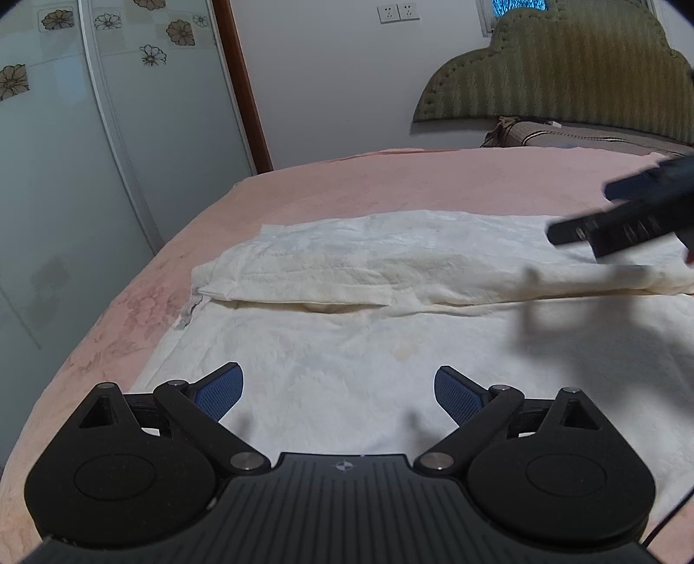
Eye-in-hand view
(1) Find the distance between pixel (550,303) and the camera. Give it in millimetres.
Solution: 242 millimetres.
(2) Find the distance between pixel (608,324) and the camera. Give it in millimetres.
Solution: 207 millimetres.
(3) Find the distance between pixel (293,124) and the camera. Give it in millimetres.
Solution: 1425 millimetres.
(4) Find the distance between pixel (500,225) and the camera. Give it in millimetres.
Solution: 341 millimetres.
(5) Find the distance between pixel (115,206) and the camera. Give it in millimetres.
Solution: 711 millimetres.
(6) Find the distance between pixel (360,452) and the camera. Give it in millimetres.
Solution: 182 millimetres.
